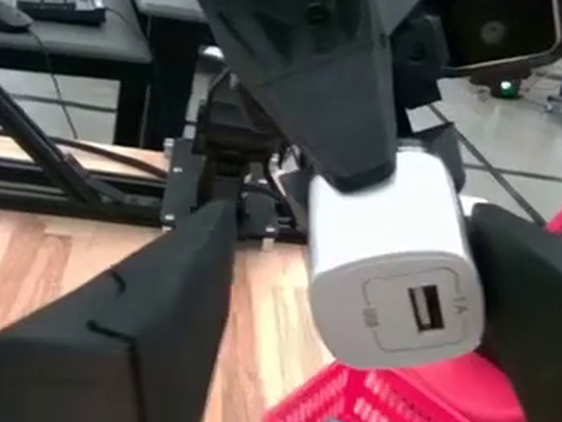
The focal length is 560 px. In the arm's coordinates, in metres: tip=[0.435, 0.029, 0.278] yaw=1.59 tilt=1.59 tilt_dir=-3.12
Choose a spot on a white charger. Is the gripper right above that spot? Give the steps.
White charger: at (388, 255)
Spot straight below the gripper: (355, 224)
Gap right in the image ~ 0.004 m
Gap up in the image ~ -0.015 m
Image right, in the arm's axes = (cos(yaw), sin(yaw)) = (cos(1.59), sin(1.59)) = (-0.019, 1.000)
Image up, in the arm's axes = (-sin(yaw), cos(yaw)) = (-1.000, -0.019)
Move = gap right * image right + gap up * image up = 0.004 * (-0.019, 1.000) + (-0.015) * (-1.000, -0.019) = (0.015, 0.004) m
Goal = tip + move = (0.435, 0.029) + (0.015, 0.004) = (0.450, 0.033) m
Length of the move = sqrt(0.015**2 + 0.004**2) = 0.016 m
Lined up (within 0.02 m)? 0.016 < 0.02, so yes
